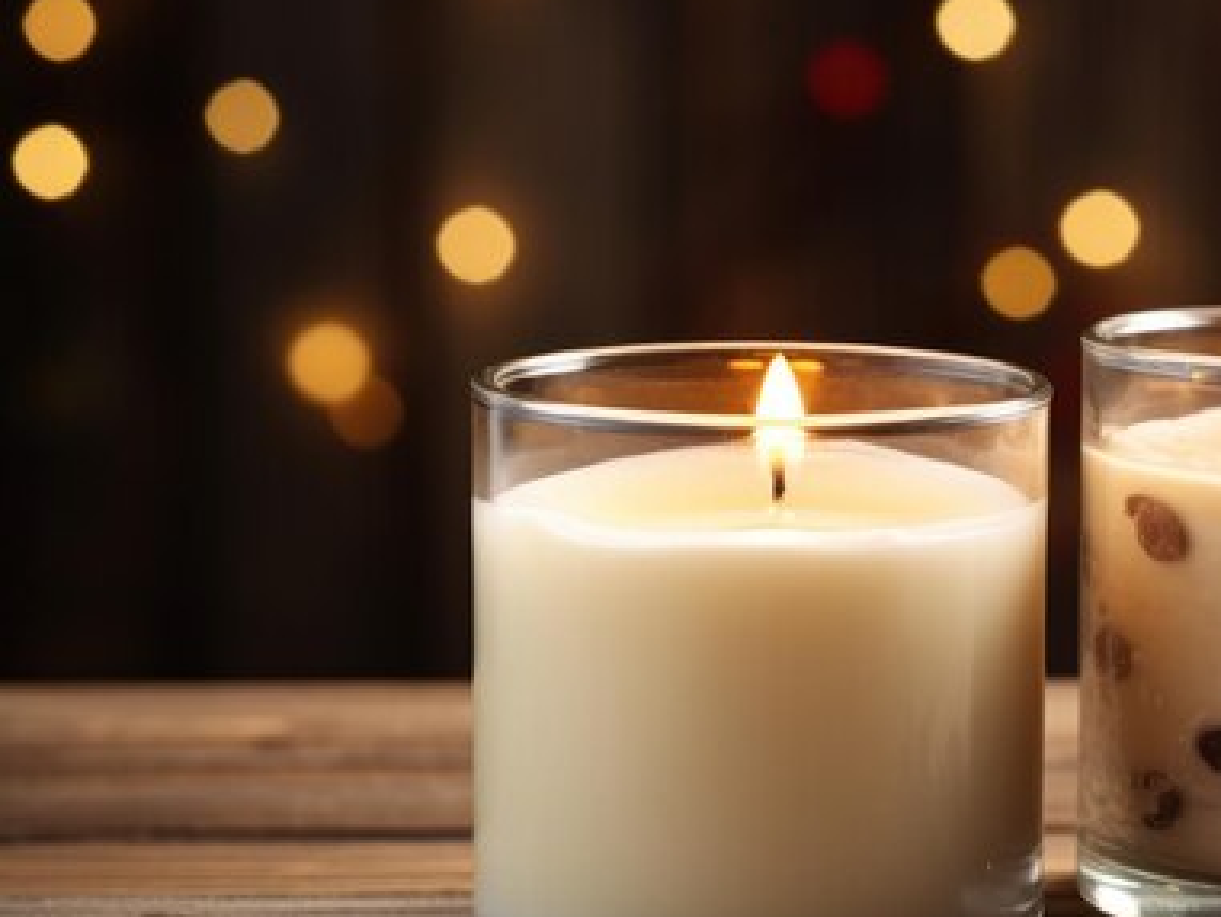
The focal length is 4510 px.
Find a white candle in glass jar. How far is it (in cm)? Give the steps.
Position in the image: (757, 713)
Endpoints: (475, 745), (1039, 687)
Apparent span = √((1039 − 475)² + (745 − 687)²) = 567 px
Real span ≈ 7.8 cm
Depth = focal length × real span ÷ apparent span = 4510 × 7.8 ÷ 567 = 62.0 cm
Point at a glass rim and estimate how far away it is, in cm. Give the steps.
Position in the image: (648, 418)
Endpoints: (469, 386), (1046, 392)
Apparent span = √((1046 − 469)² + (392 − 386)²) = 577 px
Real span ≈ 8.2 cm
Depth = focal length × real span ÷ apparent span = 4510 × 8.2 ÷ 577 = 64.1 cm
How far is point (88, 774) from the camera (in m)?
0.74
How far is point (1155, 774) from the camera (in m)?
0.65
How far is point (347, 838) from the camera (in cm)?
70.9
